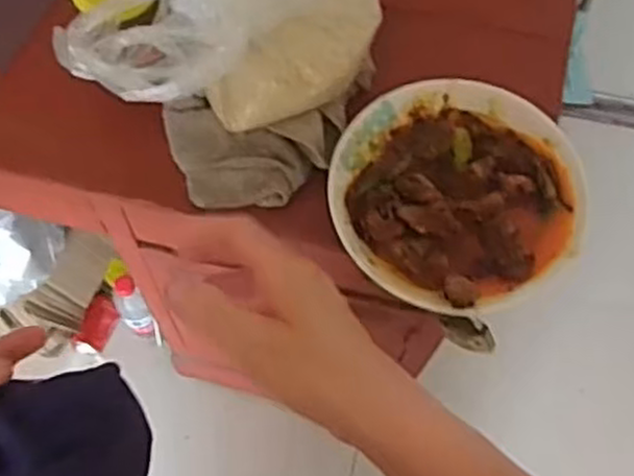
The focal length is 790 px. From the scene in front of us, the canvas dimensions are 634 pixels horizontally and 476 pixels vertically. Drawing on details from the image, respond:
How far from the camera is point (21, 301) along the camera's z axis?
1.145 meters

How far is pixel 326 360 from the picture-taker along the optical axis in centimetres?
36.1

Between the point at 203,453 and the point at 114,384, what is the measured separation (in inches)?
41.09

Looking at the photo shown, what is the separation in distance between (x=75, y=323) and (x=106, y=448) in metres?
0.906

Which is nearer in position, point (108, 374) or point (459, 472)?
point (459, 472)

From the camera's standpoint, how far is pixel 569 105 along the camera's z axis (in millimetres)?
1773

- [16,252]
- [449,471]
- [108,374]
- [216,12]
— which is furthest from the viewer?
[16,252]

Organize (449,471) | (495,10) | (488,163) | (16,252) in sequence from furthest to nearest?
(16,252), (495,10), (488,163), (449,471)

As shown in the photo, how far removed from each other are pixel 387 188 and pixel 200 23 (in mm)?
199

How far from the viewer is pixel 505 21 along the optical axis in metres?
0.749

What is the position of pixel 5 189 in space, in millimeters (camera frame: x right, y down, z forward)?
(-295, -46, 735)

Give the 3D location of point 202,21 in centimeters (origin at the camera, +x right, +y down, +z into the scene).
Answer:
(-8.2, -15.4, 56.6)

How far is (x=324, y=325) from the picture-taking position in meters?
0.368

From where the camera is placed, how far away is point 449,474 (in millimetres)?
356

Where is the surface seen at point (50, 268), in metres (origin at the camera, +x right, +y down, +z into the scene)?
(-0.399, 0.046, 1.162)

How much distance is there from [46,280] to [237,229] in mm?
844

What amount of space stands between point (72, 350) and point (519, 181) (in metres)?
0.999

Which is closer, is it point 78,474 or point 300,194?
point 78,474

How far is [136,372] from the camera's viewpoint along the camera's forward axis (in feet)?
4.532

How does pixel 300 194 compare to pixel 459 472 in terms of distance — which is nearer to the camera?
pixel 459 472

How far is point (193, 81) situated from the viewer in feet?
1.798

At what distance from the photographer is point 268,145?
650mm

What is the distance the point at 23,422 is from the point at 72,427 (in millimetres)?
24
